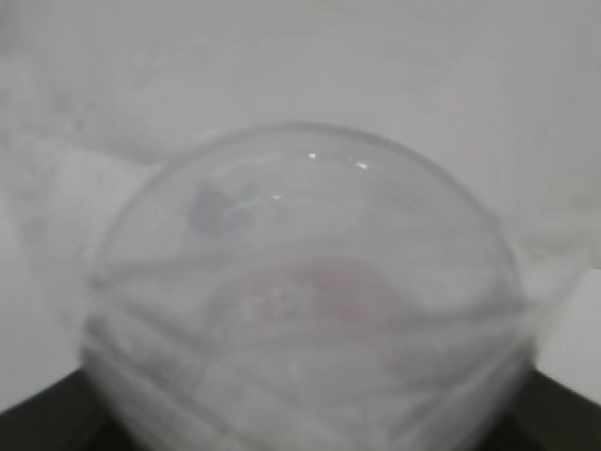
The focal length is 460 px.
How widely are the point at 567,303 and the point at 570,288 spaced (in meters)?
0.016

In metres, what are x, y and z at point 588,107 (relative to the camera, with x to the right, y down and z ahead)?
(0.172, -0.061, 0.280)

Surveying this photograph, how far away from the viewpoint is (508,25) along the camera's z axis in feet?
0.869

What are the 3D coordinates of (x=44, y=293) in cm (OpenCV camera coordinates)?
(-14.3, 4.7, 25.7)

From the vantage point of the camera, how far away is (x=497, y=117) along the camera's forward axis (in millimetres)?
295

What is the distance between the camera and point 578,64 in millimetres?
267

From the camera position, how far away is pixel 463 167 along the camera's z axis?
0.316 metres

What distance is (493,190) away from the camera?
0.318 metres

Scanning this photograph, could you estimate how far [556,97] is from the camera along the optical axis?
28.0 centimetres

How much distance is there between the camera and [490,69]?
0.920ft

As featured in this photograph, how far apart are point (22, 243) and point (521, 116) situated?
12.59 inches

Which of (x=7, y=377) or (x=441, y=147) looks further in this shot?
(x=441, y=147)

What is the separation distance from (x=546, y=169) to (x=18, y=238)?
0.341m

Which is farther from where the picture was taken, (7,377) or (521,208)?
(521,208)

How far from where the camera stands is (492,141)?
30.4 cm

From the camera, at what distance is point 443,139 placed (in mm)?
311

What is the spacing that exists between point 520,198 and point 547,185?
0.019m

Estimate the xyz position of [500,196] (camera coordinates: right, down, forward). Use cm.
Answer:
(13.6, -0.8, 31.9)

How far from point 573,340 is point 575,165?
0.367 feet

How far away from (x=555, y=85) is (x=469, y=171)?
0.072m
